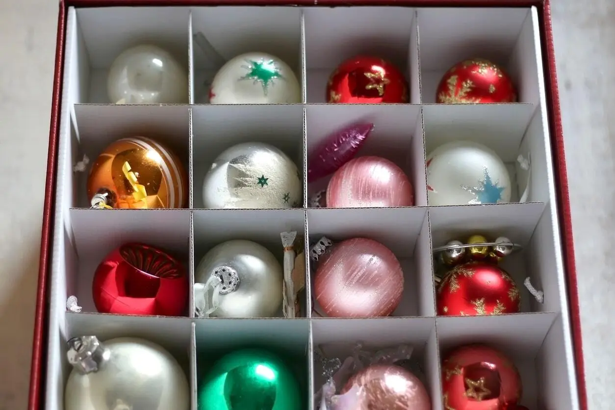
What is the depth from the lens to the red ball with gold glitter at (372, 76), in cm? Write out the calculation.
Edge pixels: (327, 84), (407, 84)
Actual size across the line of sight ≈ 5.8 cm
Size in pixels = 407 - 327 = 80 px
Focal length ≈ 700 px
Depth = focal length * actual size / size in pixels = 700 * 5.8 / 80 = 50.8 cm
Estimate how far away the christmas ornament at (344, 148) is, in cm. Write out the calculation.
Edge pixels: (307, 173), (373, 123)
Actual size across the line of sight ≈ 5.9 cm
Size in pixels = sqrt((373 - 307)^2 + (173 - 123)^2) = 83 px
Depth = focal length * actual size / size in pixels = 700 * 5.9 / 83 = 49.8 cm
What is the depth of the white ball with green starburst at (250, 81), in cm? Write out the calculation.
Edge pixels: (211, 83), (299, 83)
Actual size across the line of sight ≈ 6.3 cm
Size in pixels = 299 - 211 = 88 px
Depth = focal length * actual size / size in pixels = 700 * 6.3 / 88 = 50.1 cm
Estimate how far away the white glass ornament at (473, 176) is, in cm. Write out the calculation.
Edge pixels: (426, 175), (509, 175)
Actual size across the line of sight ≈ 5.7 cm
Size in pixels = 509 - 426 = 83 px
Depth = focal length * actual size / size in pixels = 700 * 5.7 / 83 = 48.1 cm
